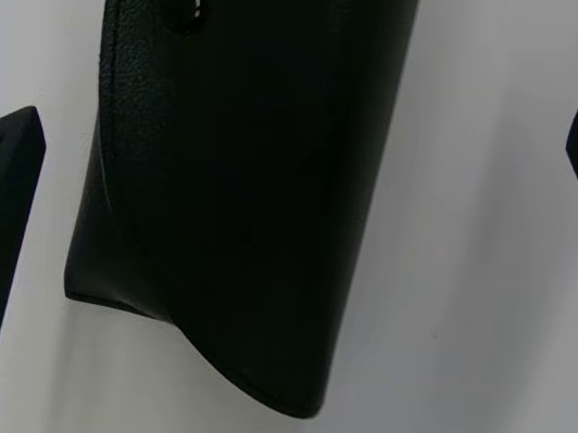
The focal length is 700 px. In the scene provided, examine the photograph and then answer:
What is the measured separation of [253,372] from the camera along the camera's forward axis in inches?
6.32

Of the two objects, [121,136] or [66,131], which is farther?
[66,131]

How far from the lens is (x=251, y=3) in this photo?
137 millimetres

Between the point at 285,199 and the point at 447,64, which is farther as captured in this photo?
the point at 447,64

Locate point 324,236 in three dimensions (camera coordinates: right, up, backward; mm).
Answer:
(7, -4, -152)

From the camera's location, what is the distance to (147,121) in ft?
0.48

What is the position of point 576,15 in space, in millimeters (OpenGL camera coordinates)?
(73, 52, -178)

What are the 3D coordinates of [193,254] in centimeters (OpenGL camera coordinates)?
(-2.1, -0.8, -15.3)

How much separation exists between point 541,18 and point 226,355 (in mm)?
115

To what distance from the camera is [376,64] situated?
0.14 metres

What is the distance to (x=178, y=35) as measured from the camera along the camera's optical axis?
140 mm

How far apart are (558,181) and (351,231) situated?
7.0cm

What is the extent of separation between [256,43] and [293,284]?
5.2 centimetres

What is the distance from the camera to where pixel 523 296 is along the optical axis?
202mm

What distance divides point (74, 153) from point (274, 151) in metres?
0.07

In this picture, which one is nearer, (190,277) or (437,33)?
(190,277)

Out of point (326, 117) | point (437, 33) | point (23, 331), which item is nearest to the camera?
point (326, 117)

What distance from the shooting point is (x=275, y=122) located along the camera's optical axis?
143mm

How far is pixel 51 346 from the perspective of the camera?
20.5cm

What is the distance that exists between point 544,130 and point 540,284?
0.144ft

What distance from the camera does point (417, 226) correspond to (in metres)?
0.20

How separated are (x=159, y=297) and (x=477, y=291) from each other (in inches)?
3.63

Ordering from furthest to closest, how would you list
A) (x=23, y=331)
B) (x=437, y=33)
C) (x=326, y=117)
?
(x=23, y=331) → (x=437, y=33) → (x=326, y=117)
